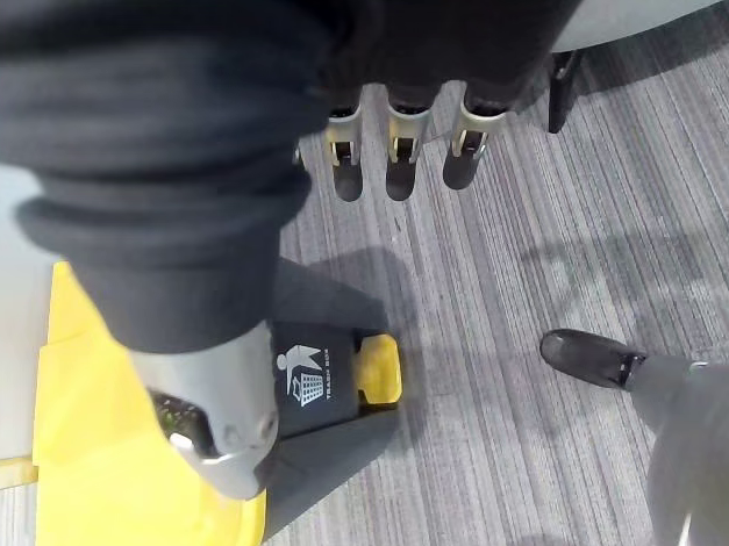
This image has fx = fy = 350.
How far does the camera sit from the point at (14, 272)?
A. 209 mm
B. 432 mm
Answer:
B
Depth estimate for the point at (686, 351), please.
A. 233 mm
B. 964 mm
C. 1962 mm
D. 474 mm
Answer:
D
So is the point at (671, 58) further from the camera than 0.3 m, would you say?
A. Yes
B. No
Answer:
A
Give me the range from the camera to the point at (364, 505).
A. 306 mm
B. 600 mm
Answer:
B
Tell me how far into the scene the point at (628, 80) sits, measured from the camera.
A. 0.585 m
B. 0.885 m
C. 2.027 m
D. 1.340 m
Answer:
A
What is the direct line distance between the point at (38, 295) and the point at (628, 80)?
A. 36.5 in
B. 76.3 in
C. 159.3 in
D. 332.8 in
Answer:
A
